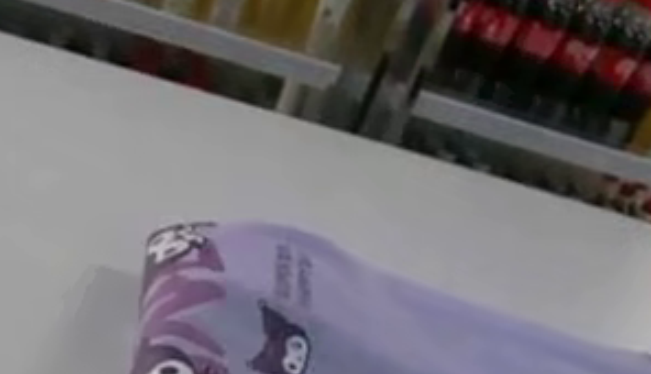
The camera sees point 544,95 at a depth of 49 in.
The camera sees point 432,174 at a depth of 22 in.
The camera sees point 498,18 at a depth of 46 in.
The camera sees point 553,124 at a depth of 49 in.
